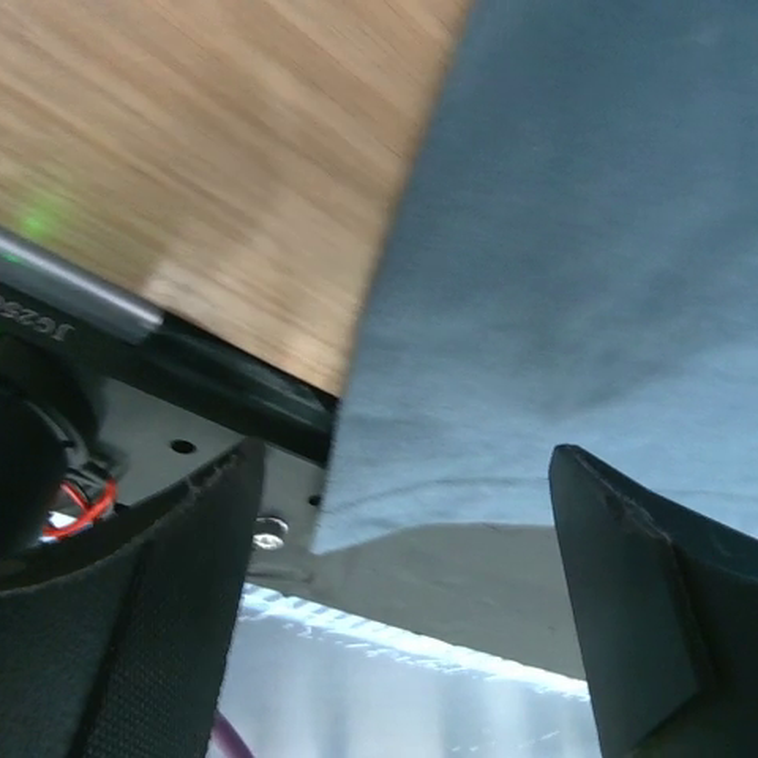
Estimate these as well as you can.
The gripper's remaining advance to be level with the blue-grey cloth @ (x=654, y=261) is 0.014 metres.
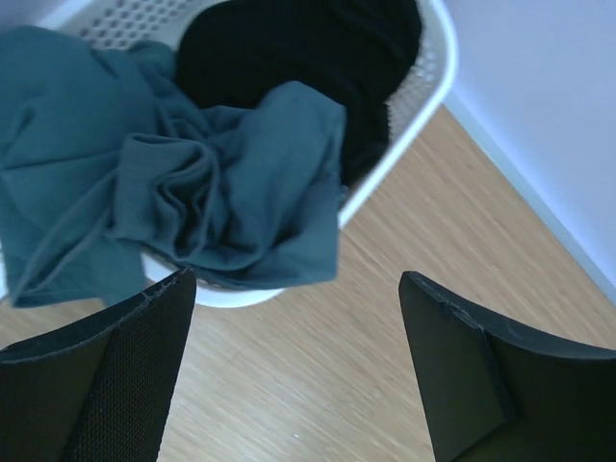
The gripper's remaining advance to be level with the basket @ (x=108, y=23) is 0.209 metres.
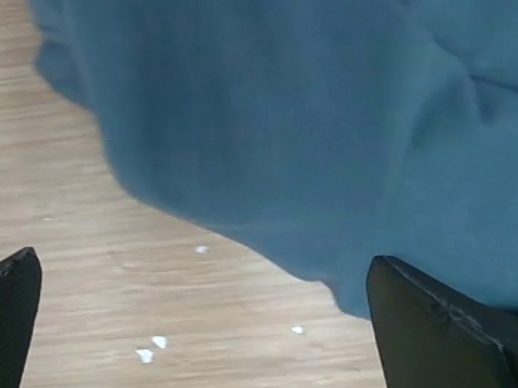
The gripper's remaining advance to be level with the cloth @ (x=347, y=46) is 0.086 metres.
